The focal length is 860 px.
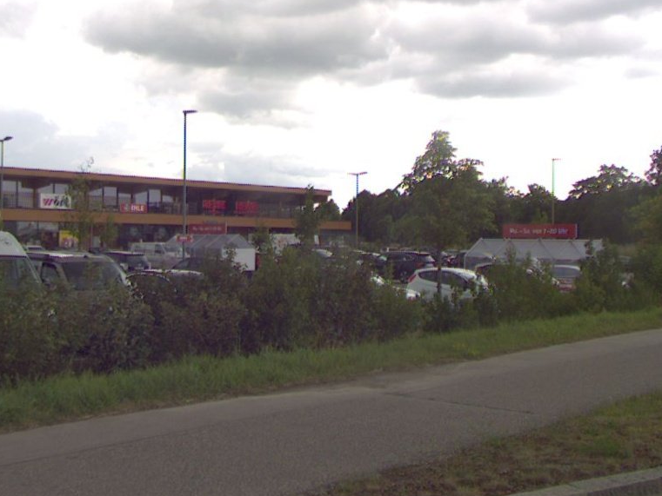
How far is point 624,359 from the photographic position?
1176cm

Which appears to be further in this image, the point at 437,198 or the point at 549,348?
the point at 437,198

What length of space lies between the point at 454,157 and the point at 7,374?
12.5 metres

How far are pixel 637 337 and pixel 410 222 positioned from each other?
7035mm

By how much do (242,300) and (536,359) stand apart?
4715 millimetres

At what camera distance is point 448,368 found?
35.0 feet

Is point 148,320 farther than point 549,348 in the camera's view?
Yes

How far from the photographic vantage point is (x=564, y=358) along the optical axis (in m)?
11.9

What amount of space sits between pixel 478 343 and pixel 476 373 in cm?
212

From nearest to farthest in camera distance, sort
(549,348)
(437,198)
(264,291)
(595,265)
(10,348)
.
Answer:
(10,348)
(549,348)
(264,291)
(437,198)
(595,265)

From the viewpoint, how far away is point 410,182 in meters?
21.2

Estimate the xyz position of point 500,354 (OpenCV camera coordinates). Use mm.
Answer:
(2245, 1384, 12165)

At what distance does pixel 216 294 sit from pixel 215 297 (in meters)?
0.13

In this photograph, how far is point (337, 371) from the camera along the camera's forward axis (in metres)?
10.1

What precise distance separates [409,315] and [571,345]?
4.58m

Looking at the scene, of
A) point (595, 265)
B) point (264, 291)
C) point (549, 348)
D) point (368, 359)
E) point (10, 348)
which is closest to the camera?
point (10, 348)

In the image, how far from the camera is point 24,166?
248 ft

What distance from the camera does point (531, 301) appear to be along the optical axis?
837 inches

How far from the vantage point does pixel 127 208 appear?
7692cm

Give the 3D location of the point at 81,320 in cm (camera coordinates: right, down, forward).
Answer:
(-340, 95, 1147)

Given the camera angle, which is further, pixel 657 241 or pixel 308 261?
pixel 657 241

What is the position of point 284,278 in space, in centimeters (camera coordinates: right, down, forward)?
(-77, 47, 1383)

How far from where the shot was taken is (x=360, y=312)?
15.7m
